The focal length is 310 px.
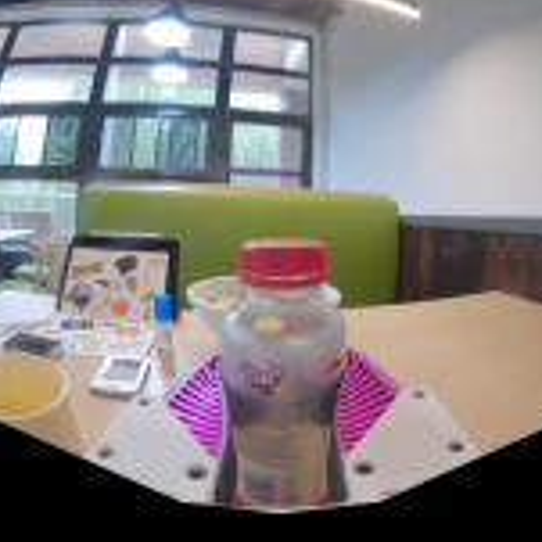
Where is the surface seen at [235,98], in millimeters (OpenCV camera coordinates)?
(-397, -1799, 2940)

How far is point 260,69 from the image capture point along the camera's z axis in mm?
2959

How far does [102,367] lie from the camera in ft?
1.187

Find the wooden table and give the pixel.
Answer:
[507,349]

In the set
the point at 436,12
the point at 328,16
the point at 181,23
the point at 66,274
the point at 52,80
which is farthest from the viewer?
the point at 328,16

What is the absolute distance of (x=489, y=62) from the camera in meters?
0.880

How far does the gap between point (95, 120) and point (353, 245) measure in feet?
8.801

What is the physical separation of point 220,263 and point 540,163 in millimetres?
1275

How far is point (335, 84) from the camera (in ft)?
9.039

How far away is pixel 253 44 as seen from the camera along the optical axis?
2.874m

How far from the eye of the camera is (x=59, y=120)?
2254 millimetres

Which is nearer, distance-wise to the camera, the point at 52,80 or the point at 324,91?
the point at 52,80

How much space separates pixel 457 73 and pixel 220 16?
2809 mm

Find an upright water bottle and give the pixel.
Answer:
(285, 375)

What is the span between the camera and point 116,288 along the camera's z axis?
59.3 cm

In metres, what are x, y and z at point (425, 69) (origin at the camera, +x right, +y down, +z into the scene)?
(0.891, -1.124, 1.361)

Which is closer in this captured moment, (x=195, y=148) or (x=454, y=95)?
(x=454, y=95)

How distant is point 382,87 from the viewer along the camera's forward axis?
1882 mm

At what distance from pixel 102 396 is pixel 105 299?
0.313 metres
